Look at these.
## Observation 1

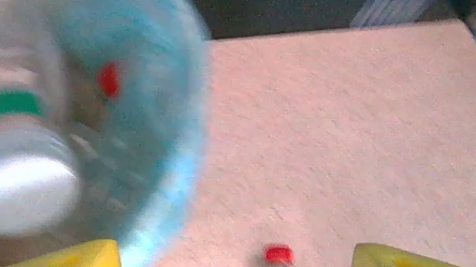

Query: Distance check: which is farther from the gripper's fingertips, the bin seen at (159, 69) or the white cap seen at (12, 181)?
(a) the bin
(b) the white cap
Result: a
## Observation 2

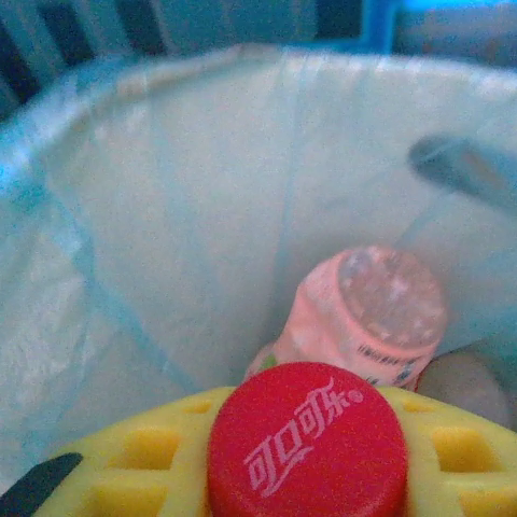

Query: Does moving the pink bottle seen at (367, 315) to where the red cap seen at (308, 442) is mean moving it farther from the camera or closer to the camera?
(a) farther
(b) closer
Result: b
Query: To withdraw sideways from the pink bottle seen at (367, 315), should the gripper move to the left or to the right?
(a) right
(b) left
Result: b
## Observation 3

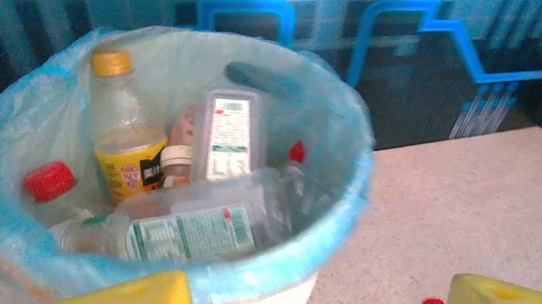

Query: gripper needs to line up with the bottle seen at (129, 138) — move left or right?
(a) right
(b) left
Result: b
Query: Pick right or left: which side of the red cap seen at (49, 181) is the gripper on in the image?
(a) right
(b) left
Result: a
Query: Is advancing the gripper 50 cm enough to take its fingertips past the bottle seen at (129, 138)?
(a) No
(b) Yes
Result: b
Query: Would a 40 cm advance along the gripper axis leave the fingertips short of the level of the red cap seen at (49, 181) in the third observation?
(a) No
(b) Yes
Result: a
